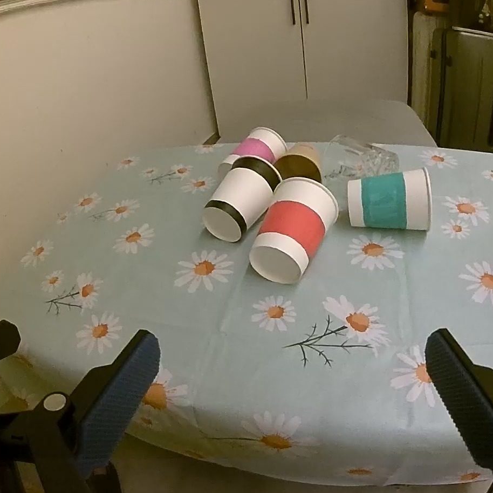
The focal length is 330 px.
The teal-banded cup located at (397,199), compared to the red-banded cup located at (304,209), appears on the right side in the image.
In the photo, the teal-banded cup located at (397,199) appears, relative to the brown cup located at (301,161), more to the right.
